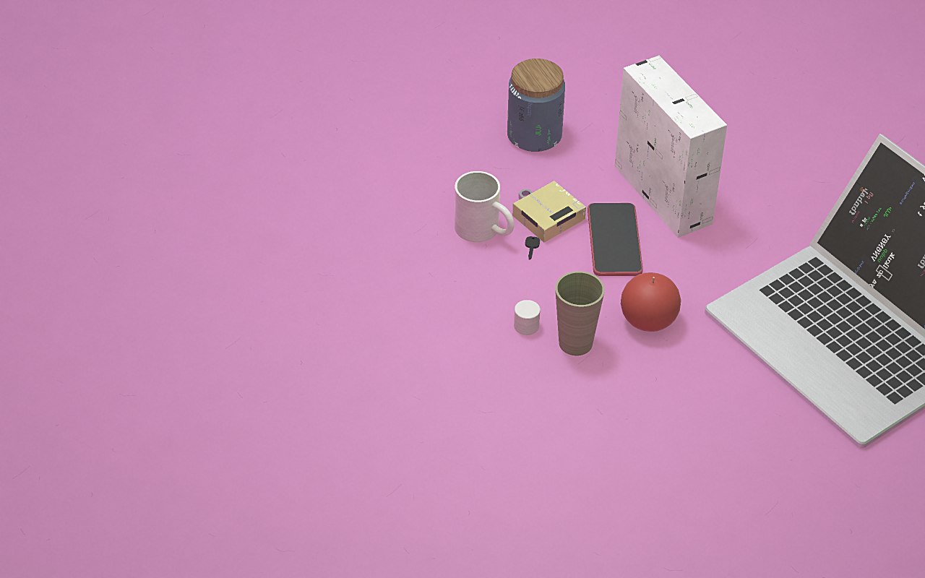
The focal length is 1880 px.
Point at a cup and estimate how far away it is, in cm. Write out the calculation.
Position in the image: (578, 311)
Endpoints: (579, 271), (579, 355)
Size in pixels = 355 - 271 = 84 px
Actual size ~ 11.7 cm
Depth = focal length * actual size / size in pixels = 1880 * 11.7 / 84 = 261.9 cm
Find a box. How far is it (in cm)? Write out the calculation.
Position in the image: (669, 145)
Endpoints: (663, 221), (677, 74)
Size in pixels = sqrt((677 - 663)**2 + (221 - 74)**2) = 148 px
Actual size ~ 21.8 cm
Depth = focal length * actual size / size in pixels = 1880 * 21.8 / 148 = 276.9 cm
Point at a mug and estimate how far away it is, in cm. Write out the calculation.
Position in the image: (479, 207)
Endpoints: (484, 172), (484, 240)
Size in pixels = 240 - 172 = 68 px
Actual size ~ 9.9 cm
Depth = focal length * actual size / size in pixels = 1880 * 9.9 / 68 = 273.7 cm
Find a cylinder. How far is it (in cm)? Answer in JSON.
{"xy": [527, 317], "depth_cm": 257.2}
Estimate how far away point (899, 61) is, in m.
3.02
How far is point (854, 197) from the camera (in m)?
2.66
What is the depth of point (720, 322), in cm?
260.2
